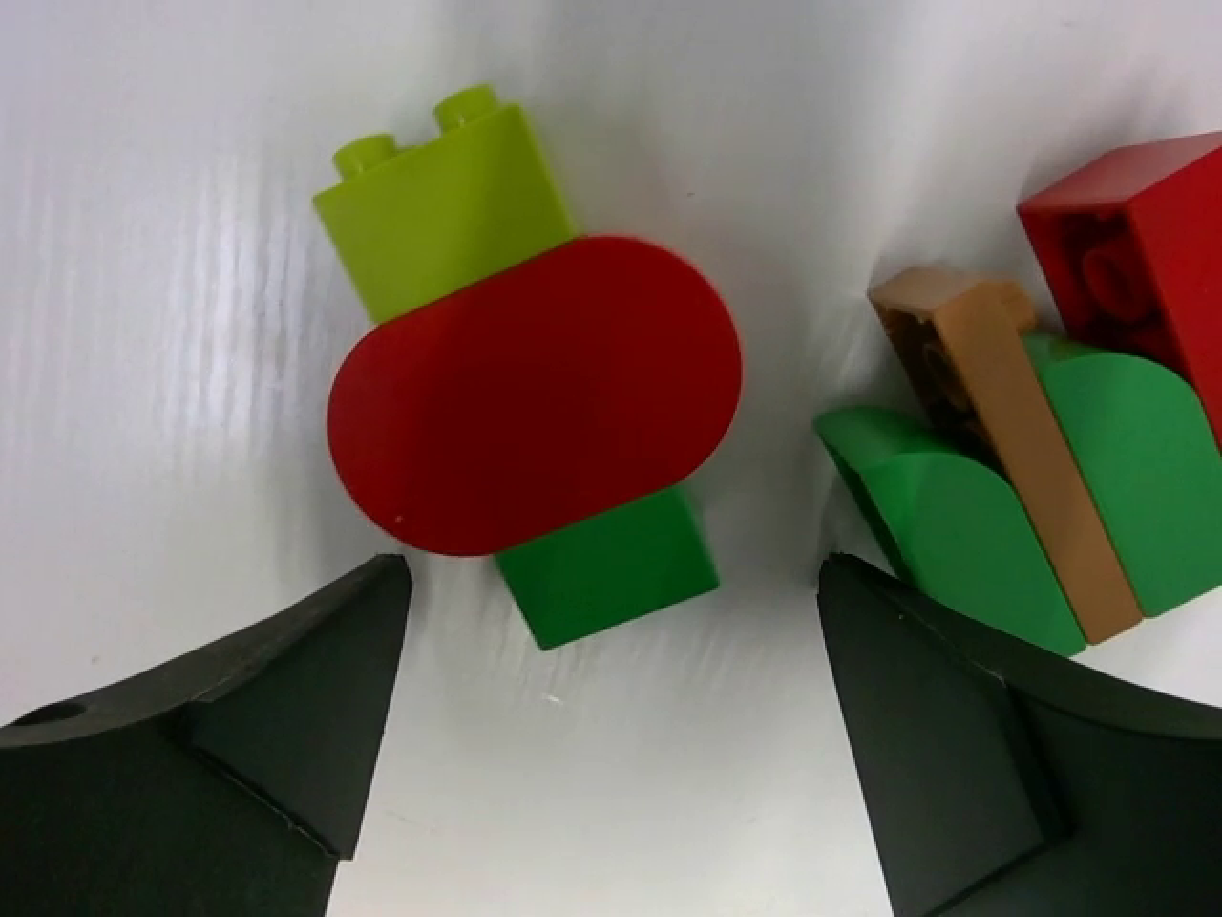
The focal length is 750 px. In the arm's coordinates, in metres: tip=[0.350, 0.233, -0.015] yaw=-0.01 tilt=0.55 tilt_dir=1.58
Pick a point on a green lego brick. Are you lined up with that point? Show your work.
Green lego brick: pixel (430, 218)
Where the gripper would land: (610, 576)
Error right in the image ≈ -0.024 m
Error up in the image ≈ 0.068 m
Image right, in the arm's axes = (cos(yaw), sin(yaw)) = (cos(-0.01), sin(-0.01)) = (1.000, -0.010)
Image up, in the arm's axes = (-sin(yaw), cos(yaw)) = (0.010, 1.000)
Move = error right × image right + error up × image up = -0.024 × (1.000, -0.010) + 0.068 × (0.010, 1.000) = (-0.023, 0.068) m
New position = tip + move = (0.350, 0.233) + (-0.023, 0.068) = (0.327, 0.301) m
Length of the move = √((-0.023)² + 0.068²) = 0.072 m
Lined up (within 0.02 m)? 0.072 ≥ 0.02, so no
